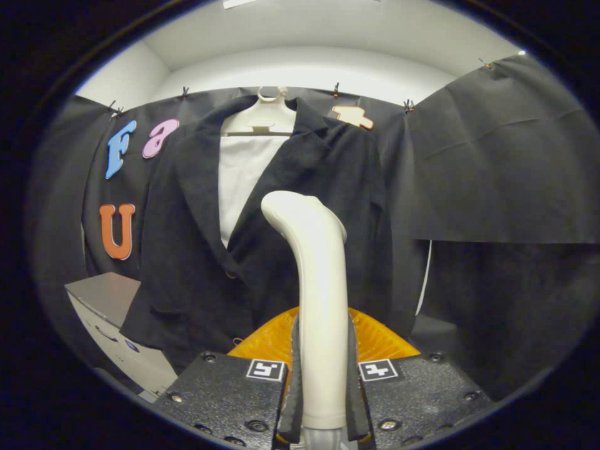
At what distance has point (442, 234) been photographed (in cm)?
54.1

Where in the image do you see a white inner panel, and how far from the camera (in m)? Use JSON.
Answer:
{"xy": [240, 181], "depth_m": 0.269}

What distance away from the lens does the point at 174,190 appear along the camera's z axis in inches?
10.18

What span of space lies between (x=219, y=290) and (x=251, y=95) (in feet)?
1.285

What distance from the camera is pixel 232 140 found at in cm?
27.9

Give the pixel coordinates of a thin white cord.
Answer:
(425, 278)

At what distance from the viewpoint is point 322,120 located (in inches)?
11.27

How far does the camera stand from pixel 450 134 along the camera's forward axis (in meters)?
0.472

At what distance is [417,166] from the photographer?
677 millimetres

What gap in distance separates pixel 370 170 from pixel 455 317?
683 mm

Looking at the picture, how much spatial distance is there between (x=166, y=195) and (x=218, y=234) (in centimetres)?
12.5

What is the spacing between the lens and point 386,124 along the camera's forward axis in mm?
765

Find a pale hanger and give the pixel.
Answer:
[262, 115]

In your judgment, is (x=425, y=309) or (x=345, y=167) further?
(x=425, y=309)

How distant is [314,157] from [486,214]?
1.614 feet

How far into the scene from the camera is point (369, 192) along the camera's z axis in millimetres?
280

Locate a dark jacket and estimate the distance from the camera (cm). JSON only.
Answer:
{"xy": [267, 262], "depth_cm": 26.0}

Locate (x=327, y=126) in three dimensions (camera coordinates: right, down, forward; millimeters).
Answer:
(38, -181, 284)

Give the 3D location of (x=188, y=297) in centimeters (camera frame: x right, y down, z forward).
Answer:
(-16.2, 11.5, 23.5)

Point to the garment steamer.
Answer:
(315,281)

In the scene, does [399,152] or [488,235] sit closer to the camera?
[488,235]

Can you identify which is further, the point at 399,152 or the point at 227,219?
the point at 399,152

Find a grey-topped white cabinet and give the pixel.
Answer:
(109, 312)
